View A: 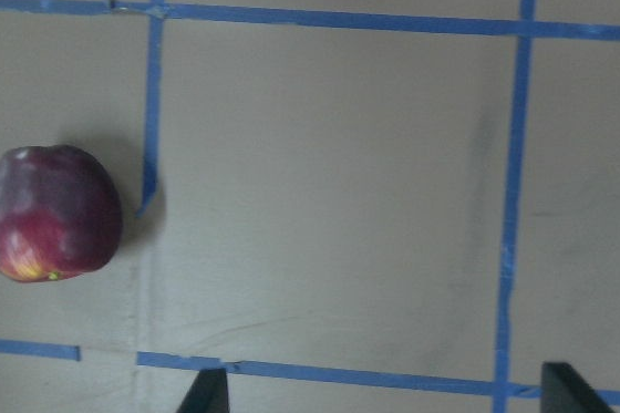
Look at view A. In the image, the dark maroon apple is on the left.
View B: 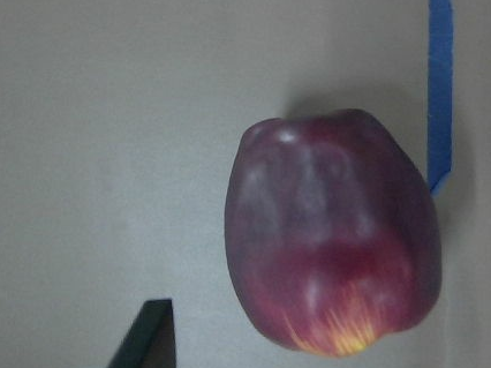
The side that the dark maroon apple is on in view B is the right.
